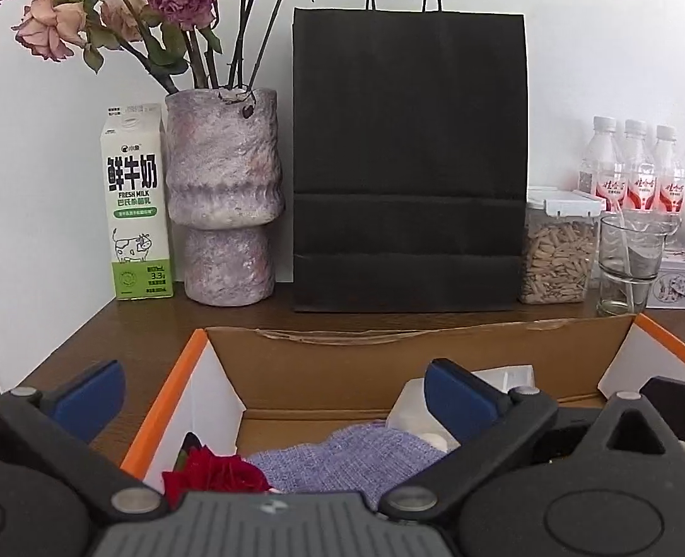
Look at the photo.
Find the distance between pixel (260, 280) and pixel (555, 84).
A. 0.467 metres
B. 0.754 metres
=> A.
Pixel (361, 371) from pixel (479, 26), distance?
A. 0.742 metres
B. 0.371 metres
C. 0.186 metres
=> B.
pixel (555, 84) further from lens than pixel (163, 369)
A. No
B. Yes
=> B.
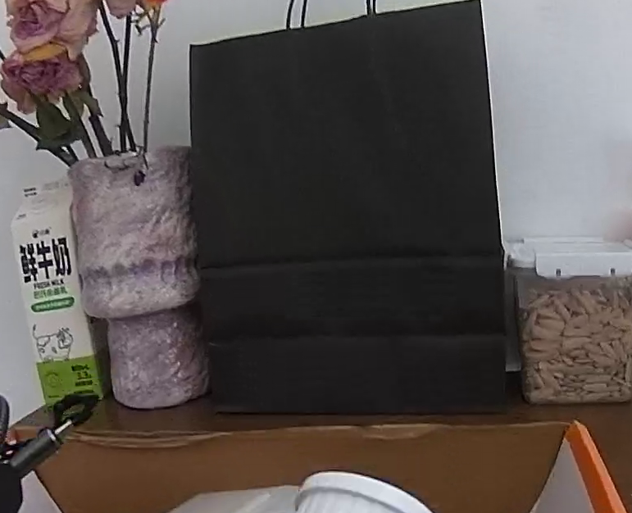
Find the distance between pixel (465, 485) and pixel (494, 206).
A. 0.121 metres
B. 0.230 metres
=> B.
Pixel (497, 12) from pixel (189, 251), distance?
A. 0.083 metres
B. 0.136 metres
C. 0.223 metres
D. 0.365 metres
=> D.
